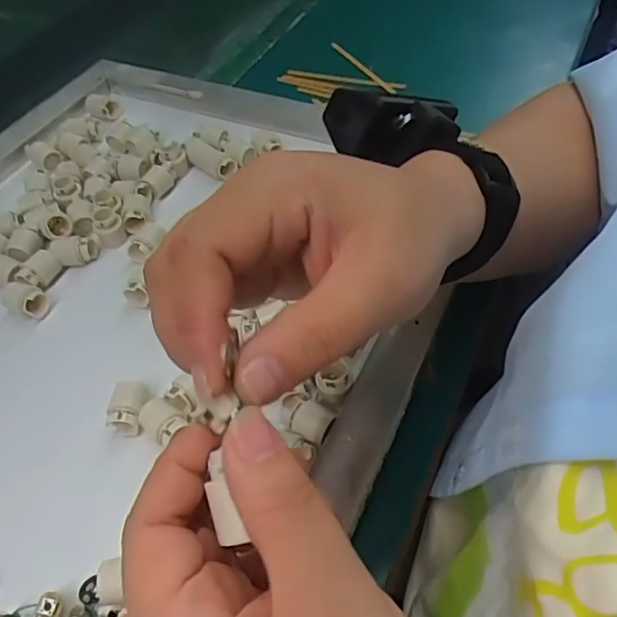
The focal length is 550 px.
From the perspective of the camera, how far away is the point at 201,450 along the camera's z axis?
15.9cm

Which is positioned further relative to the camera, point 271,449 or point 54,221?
point 54,221

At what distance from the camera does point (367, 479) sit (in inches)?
11.02

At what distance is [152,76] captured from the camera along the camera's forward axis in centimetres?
52.3

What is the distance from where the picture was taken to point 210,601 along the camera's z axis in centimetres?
13.8

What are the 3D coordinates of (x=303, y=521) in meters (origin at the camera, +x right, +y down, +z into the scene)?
(-0.001, 0.054, 0.140)

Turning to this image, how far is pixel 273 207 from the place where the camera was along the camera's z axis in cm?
15.8

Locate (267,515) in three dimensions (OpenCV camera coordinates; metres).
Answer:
(-0.010, 0.053, 0.141)

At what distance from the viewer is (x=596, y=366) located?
18.2 centimetres

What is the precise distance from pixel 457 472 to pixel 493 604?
75 millimetres

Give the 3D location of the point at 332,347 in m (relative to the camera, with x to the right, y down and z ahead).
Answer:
(0.007, 0.011, 0.160)

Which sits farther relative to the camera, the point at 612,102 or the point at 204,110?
the point at 204,110

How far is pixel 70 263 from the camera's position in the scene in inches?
15.74

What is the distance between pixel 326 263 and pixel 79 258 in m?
0.282

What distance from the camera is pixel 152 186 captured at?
437 mm

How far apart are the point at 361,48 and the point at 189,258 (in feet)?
2.582

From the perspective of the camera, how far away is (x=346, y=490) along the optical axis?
274 mm

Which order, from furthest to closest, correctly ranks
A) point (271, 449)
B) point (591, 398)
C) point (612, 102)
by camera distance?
point (612, 102) > point (591, 398) > point (271, 449)

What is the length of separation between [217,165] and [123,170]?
0.081 metres

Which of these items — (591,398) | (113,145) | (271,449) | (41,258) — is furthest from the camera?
(113,145)

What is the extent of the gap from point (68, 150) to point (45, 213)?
0.091 m

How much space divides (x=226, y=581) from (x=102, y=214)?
1.052 feet

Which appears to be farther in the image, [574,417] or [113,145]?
[113,145]
